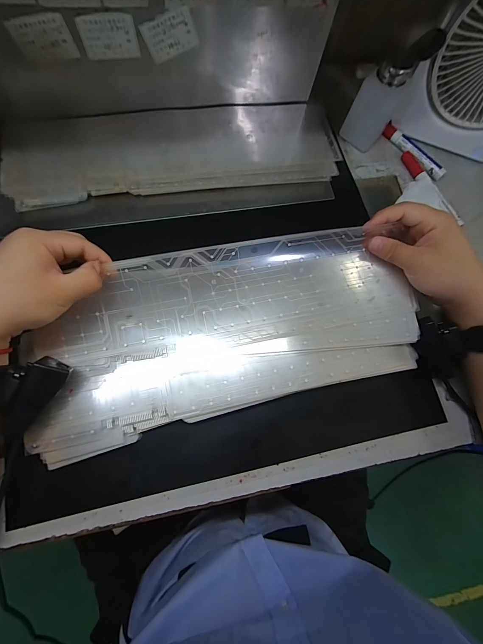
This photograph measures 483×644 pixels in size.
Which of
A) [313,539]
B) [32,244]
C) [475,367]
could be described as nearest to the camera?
[32,244]

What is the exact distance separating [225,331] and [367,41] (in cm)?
60.1

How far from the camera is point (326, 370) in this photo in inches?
12.06

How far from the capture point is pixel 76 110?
0.38m

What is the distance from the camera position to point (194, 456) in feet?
0.91

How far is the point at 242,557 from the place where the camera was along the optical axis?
12.24 inches

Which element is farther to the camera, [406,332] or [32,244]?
[406,332]

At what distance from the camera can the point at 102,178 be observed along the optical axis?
1.194 feet

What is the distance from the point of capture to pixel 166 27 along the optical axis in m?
0.33

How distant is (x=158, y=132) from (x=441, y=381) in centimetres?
49.8

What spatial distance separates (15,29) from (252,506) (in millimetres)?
682

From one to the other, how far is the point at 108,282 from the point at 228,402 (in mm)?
175

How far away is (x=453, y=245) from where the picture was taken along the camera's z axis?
283mm

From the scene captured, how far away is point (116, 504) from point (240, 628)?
0.17 m

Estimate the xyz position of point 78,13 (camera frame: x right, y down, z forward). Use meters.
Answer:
(-0.173, -0.325, 0.303)

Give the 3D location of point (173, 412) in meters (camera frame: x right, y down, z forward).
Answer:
(-0.070, 0.093, 0.277)

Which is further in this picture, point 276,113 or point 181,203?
point 276,113

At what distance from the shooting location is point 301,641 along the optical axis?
0.783 feet

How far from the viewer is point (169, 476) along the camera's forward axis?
274mm

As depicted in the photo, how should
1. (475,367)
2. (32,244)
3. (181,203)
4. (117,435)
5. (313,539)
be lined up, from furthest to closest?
(313,539)
(181,203)
(475,367)
(117,435)
(32,244)

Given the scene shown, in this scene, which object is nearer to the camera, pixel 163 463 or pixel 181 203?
pixel 163 463

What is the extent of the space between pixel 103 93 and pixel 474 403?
1.984 feet

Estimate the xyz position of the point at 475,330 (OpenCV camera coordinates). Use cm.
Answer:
(24.3, 1.0, 29.0)
